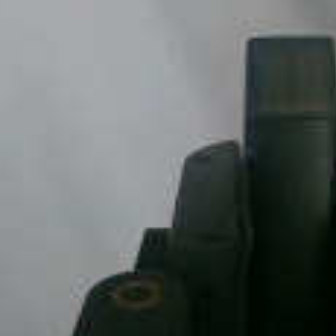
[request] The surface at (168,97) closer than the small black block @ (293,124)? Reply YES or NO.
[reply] NO
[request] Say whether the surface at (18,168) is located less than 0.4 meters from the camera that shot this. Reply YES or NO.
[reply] YES
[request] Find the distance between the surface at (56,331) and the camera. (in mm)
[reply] around 223 millimeters
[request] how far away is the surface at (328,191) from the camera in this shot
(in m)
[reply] around 0.091 meters
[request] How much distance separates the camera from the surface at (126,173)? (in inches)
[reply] around 9.0 inches
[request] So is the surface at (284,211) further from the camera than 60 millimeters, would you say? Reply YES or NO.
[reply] YES
